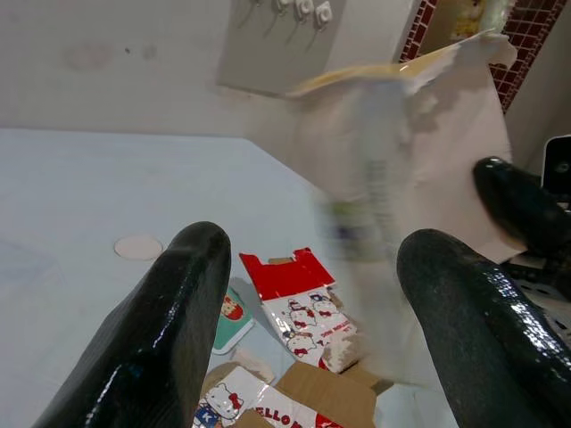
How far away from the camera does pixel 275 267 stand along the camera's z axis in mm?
392

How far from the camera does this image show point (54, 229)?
1.257 ft

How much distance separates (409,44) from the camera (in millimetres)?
1035

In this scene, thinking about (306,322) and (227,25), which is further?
(227,25)

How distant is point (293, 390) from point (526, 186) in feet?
0.69

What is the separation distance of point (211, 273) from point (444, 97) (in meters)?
0.16

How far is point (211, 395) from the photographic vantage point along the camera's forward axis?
249 millimetres

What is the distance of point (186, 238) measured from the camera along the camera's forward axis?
0.09m

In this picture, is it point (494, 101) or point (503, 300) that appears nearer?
point (503, 300)

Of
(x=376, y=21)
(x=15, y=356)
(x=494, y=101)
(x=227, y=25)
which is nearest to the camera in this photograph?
(x=494, y=101)

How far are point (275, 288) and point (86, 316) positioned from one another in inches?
6.67

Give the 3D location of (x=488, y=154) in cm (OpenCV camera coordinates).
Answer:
(11.2, -3.5, 19.9)

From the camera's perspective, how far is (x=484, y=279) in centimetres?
7.1

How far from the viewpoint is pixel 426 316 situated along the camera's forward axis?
8.8 cm

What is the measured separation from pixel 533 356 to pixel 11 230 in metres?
0.45

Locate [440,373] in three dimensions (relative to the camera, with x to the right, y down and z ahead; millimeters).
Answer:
(34, 35, 81)

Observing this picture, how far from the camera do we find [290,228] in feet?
1.72

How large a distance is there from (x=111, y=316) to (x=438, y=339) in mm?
71

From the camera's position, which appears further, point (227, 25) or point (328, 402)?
point (227, 25)

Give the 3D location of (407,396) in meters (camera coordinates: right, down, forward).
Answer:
(0.103, 0.157, 0.311)

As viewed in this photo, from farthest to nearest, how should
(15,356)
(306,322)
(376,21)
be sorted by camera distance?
(376,21) > (306,322) > (15,356)

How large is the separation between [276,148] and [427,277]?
35.41 inches

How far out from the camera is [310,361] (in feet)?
1.01
